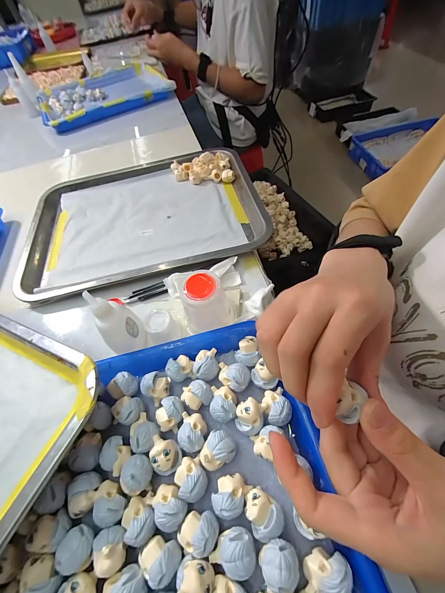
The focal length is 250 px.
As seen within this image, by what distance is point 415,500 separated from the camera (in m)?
0.13

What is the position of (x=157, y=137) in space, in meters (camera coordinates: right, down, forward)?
(-0.147, -0.357, 0.565)

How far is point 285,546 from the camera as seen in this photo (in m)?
0.16

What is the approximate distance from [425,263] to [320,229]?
0.46 meters

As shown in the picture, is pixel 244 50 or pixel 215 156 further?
pixel 244 50

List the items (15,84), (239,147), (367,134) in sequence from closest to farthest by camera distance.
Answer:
(15,84) < (239,147) < (367,134)

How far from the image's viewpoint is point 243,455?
0.694 ft

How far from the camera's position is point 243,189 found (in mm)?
424

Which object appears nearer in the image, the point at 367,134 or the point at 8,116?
the point at 8,116

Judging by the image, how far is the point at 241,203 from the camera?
407mm

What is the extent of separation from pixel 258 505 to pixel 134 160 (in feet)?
2.14

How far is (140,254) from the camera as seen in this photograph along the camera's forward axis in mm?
361

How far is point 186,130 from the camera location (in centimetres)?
57.4

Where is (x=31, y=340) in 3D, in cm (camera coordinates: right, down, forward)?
(-18.4, 4.2, 24.4)

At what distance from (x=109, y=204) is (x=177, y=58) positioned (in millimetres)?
605

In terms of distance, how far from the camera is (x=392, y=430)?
132mm

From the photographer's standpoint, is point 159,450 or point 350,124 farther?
point 350,124

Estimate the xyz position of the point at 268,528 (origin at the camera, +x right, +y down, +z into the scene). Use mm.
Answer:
(30, 152, 169)

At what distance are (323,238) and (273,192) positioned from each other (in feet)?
0.60

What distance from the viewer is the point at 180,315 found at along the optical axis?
0.29 metres

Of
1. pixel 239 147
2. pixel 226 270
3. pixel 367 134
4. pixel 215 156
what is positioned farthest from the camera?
pixel 367 134

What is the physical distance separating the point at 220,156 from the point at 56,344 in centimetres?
39.1

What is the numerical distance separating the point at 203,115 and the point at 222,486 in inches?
41.73
